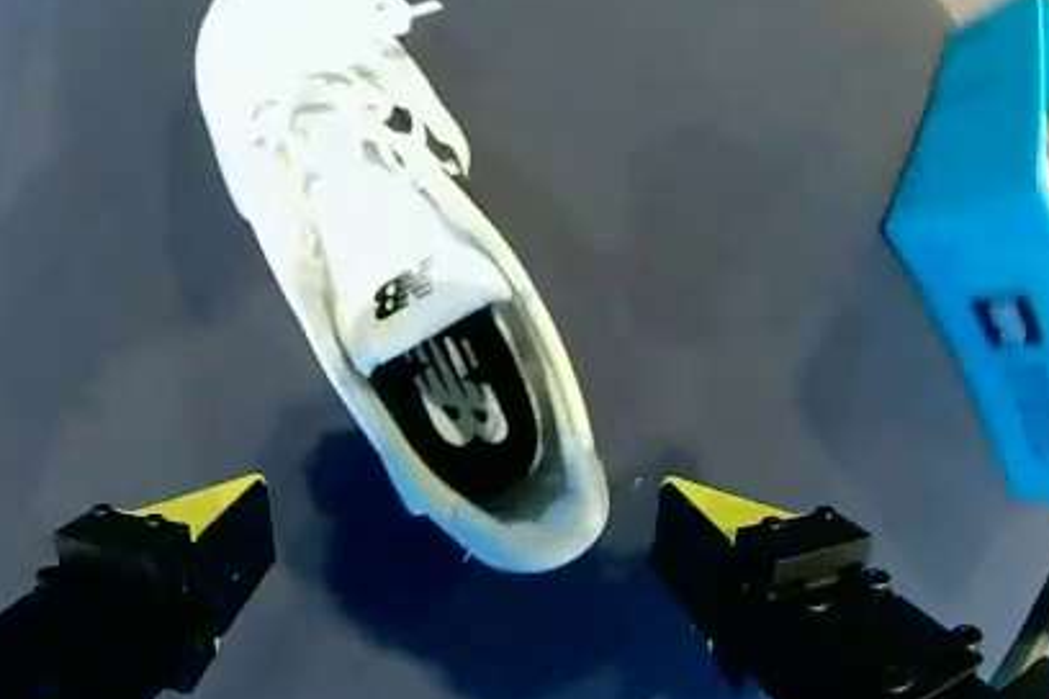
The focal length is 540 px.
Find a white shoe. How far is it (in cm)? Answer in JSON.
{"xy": [425, 325], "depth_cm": 15.6}
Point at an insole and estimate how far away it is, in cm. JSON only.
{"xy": [461, 402], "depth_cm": 21.7}
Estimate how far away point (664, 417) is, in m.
0.27
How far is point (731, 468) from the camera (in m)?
0.27
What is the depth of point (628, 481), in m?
0.27
